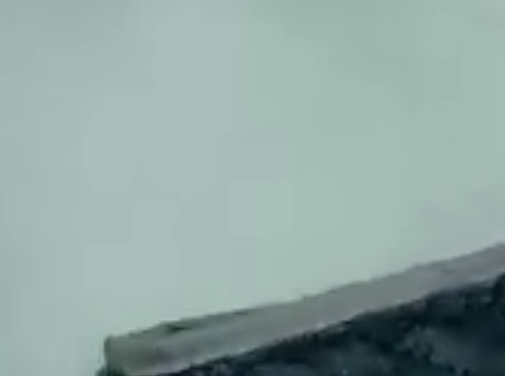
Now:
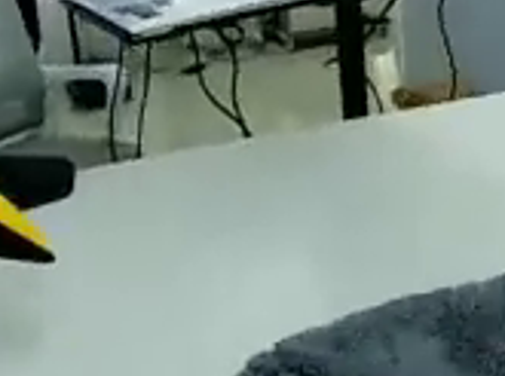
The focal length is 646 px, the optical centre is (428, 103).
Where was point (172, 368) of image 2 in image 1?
[44, 115]
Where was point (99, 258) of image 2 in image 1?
out of view
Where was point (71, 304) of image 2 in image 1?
out of view
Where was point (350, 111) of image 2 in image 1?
out of view
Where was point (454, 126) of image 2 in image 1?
out of view
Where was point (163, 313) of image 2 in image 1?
[55, 37]
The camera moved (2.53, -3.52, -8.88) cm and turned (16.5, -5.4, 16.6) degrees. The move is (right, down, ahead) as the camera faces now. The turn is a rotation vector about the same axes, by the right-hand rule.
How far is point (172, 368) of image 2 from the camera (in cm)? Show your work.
In image 1: (44, 115)
Lens distortion: too large to triangulate
Depth ≈ 28.3 cm
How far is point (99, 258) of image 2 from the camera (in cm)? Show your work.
In image 1: out of view, so can't triangulate
Depth ≈ 37.3 cm
